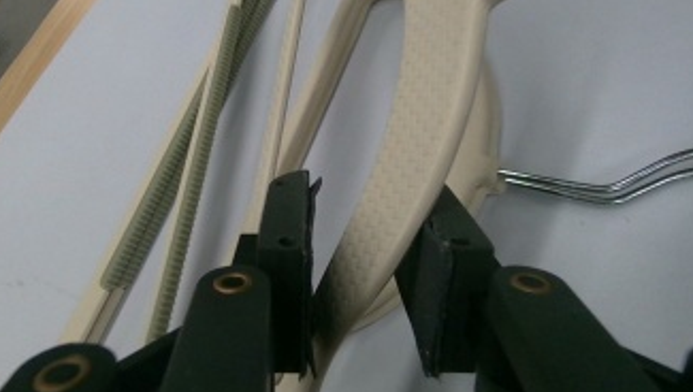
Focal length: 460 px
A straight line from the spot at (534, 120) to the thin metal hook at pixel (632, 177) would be 1.2 inches long.
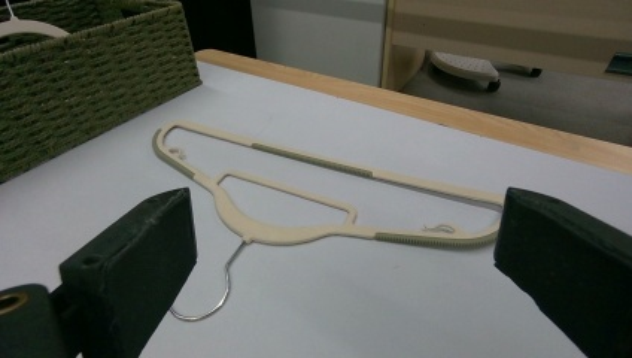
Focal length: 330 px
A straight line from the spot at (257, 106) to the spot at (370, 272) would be 11.9 inches long.
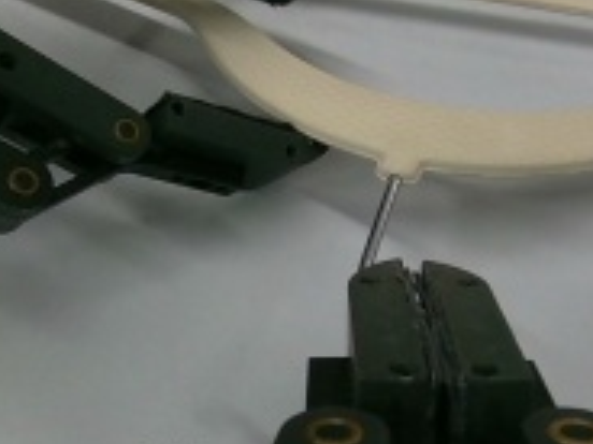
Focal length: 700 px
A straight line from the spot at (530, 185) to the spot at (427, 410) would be 4.0 inches long.
